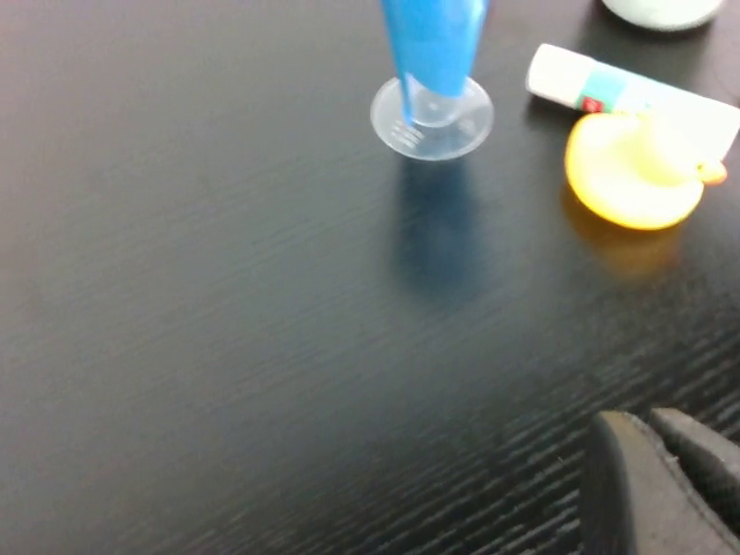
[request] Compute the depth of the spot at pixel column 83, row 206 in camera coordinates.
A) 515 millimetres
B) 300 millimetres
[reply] B
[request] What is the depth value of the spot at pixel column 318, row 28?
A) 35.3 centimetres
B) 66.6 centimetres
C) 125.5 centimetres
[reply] A
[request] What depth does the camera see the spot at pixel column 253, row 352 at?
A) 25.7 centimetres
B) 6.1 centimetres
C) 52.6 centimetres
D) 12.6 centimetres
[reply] A
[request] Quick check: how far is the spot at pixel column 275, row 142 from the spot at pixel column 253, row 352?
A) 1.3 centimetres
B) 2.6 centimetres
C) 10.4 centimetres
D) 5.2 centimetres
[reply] C
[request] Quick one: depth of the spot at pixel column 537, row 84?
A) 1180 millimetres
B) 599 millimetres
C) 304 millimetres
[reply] C
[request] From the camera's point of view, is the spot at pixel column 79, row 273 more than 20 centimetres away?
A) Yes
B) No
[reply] A
